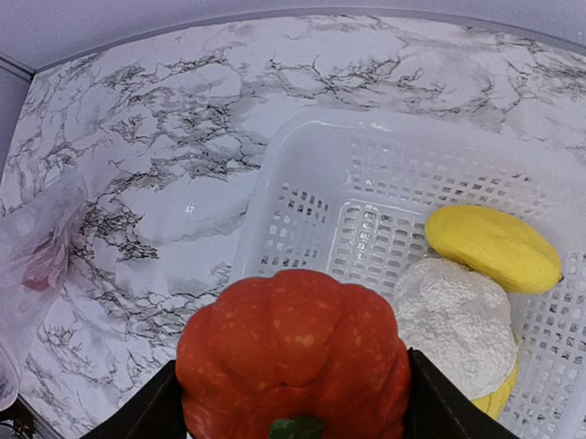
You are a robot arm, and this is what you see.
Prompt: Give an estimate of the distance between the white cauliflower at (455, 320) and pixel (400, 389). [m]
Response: About 0.117 m.

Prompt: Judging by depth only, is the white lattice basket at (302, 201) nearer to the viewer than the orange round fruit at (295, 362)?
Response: no

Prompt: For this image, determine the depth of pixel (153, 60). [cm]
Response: Estimated at 40.1 cm.

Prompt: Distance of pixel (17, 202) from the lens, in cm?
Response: Maybe 47.5 cm.

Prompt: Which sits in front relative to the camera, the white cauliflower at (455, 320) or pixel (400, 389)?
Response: Pixel (400, 389), by the look of it.

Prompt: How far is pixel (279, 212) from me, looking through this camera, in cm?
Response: 21.4 cm.

